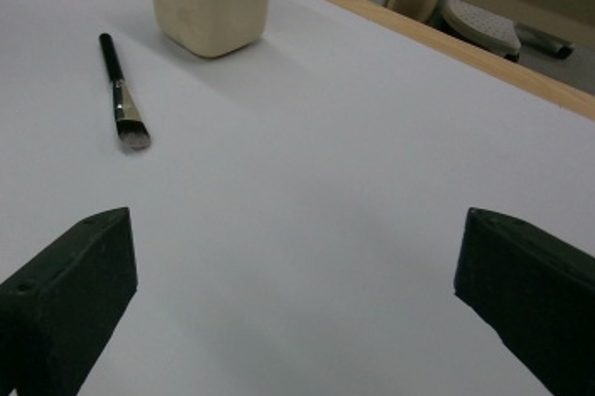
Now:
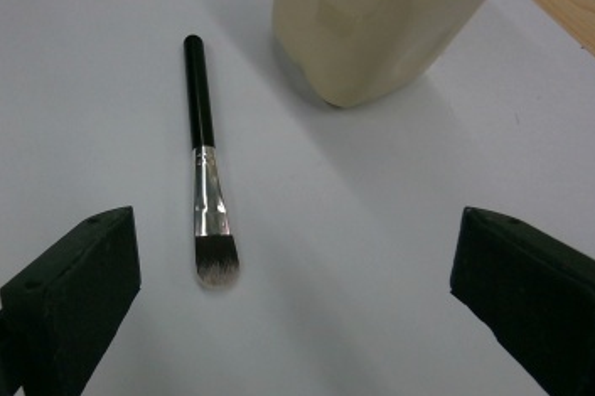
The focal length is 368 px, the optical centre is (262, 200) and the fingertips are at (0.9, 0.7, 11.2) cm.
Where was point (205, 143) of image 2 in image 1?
[118, 78]
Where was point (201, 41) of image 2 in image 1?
[110, 37]
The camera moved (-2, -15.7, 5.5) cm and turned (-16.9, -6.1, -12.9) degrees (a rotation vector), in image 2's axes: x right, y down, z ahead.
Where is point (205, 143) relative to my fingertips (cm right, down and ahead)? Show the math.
Same point in image 1: (118, 78)
Lens distortion: small
Without the rotation = (118, 78) rotated by (16.9, 6.1, 12.9) degrees = (189, -83)
Disparity in y = -83 - 143 = -226 px
Pixels from centre = -83 - 200 = -283 px
Depth = (focal length * move down - pixels from centre * move ahead) / disparity = (368 * (-15.7) - (-283) * 5.5) / (-226) = (-5777.6 - (-1556.5)) / (-226) = -4221.1 / (-226) = 18.7 cm
Right of the camera = (x - centre x) * depth / focal length = (205 - 262) * 18.7 / 368 = -2.9 cm
Down from the camera = (y - centre y) * depth / focal length = (143 - 200) * 18.7 / 368 = -2.9 cm
From the fingertips = (right, down, depth) - fingertips = (-2.9, -2.9, 18.7) - (0.9, 0.7, 11.2) = (-3.8, -3.6, 7.5) cm
Between the fingers? no
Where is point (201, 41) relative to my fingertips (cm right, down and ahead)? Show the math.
Same point in image 1: (110, 37)
Lens distortion: small
Without the rotation = (110, 37) rotated by (16.9, 6.1, 12.9) degrees = (187, -141)
Disparity in y = -141 - 41 = -182 px
Pixels from centre = -141 - 200 = -341 px
Depth = (focal length * move down - pixels from centre * move ahead) / disparity = (368 * (-15.7) - (-341) * 5.5) / (-182) = (-5777.6 - (-1875.5)) / (-182) = -3902.1 / (-182) = 21.4 cm
Right of the camera = (x - centre x) * depth / focal length = (201 - 262) * 21.4 / 368 = -3.5 cm
Down from the camera = (y - centre y) * depth / focal length = (41 - 200) * 21.4 / 368 = -9.2 cm
From the fingertips = (right, down, depth) - fingertips = (-3.5, -9.2, 21.4) - (0.9, 0.7, 11.2) = (-4.4, -9.9, 10.2) cm
Between the fingers? no
